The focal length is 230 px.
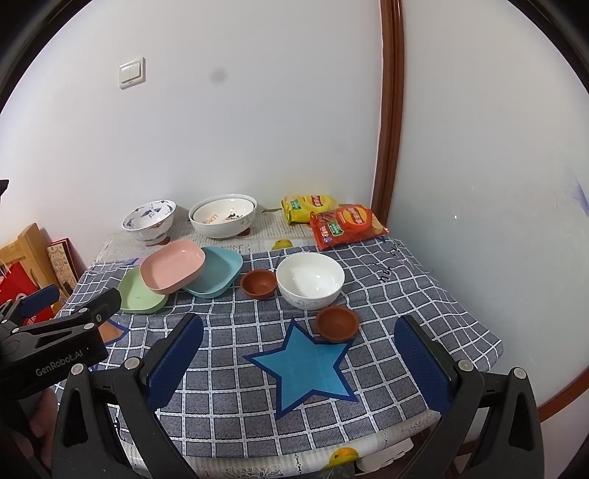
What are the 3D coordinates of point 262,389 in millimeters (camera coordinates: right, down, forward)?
(-52, 197, 278)

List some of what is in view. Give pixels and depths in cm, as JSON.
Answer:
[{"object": "checked grey-blue tablecloth", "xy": [405, 295], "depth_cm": 42.7}]

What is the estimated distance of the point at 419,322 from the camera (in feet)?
1.20

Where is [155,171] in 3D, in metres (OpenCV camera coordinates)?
(-0.452, -0.253, 0.580)

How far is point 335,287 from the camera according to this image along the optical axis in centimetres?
40.5

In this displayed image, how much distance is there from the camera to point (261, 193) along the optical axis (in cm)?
71.4

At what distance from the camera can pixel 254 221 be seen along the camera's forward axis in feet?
2.20

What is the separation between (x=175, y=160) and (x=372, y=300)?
2.173 ft

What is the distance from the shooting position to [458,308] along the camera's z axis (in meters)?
0.42

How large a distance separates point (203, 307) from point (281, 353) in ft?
0.58

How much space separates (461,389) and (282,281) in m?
0.37

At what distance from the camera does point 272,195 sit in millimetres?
725

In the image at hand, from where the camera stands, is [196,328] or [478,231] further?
[478,231]

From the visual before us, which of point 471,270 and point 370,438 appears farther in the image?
point 471,270

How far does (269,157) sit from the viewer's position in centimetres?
65.3

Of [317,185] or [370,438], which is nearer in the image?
[370,438]

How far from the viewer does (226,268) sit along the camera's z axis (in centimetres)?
48.9

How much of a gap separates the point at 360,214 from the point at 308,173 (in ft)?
0.81
